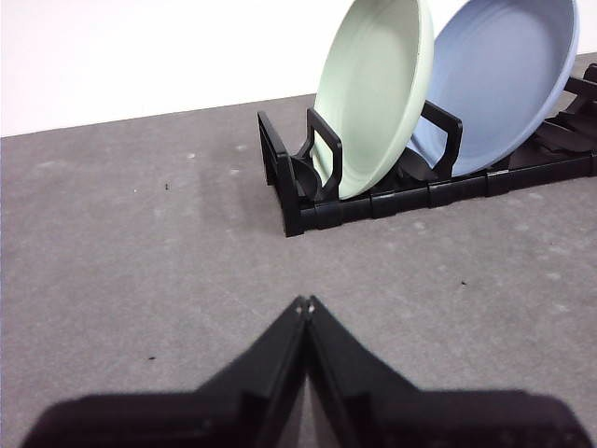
(1) Can you tell how far the point at 193,127 is from the camera?
Solution: It's 62.8 centimeters away.
(2) Give me the range from the camera to the point at 150,292.
Solution: I'd estimate 31.9 centimeters.
(3) How far from the point at 27,245 is the point at 501,250?
Solution: Around 40.9 centimeters.
(4) Depth to the point at 394,333, please.
Solution: It's about 26.9 centimeters away.
(5) What's the depth of the point at 501,250 in this frame?
Solution: Around 33.1 centimeters.
(6) i need the depth for the point at 27,245
Solution: It's about 38.6 centimeters away.
(7) I'd like the distance from the camera to the point at 10,286.
Solution: Around 33.7 centimeters.
